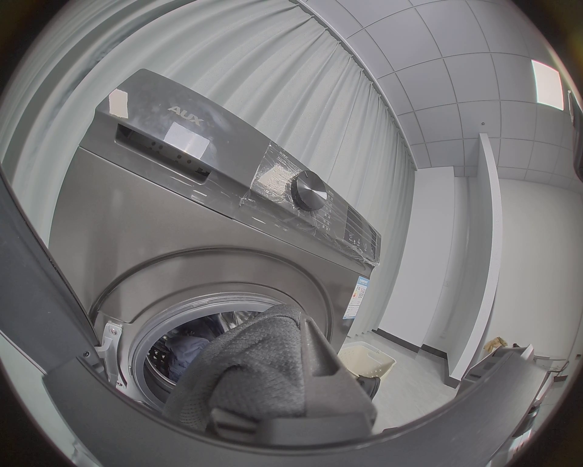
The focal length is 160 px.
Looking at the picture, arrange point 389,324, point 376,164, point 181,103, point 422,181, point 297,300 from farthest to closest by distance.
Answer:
1. point 422,181
2. point 389,324
3. point 376,164
4. point 297,300
5. point 181,103

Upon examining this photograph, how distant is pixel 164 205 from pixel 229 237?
80 millimetres

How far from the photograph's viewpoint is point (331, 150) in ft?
3.346

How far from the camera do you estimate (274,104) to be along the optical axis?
752 millimetres

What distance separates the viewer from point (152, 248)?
13.2 centimetres

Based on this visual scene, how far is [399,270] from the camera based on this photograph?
6.768 ft

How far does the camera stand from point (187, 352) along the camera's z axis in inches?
12.78

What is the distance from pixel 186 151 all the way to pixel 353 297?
411mm

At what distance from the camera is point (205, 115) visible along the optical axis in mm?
143

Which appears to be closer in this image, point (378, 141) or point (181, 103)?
point (181, 103)

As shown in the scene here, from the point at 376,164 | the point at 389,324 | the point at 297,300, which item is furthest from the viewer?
the point at 389,324

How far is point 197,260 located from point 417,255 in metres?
2.675

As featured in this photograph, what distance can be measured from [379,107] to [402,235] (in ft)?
5.655

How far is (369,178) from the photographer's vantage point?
4.340 feet

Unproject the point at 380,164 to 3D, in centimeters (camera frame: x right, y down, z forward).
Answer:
(92.4, -70.6, 143.5)

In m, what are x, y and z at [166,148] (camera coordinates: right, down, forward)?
(-0.127, -0.086, 0.123)

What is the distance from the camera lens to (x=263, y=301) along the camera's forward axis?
21.6cm

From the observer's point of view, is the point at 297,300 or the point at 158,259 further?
the point at 297,300

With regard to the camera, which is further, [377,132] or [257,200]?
[377,132]

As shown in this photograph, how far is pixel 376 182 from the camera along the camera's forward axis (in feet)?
4.583

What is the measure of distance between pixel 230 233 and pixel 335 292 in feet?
0.775

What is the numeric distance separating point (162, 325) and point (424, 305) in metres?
2.630

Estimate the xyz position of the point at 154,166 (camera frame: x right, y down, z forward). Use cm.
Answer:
(-14.1, -6.8, 12.3)
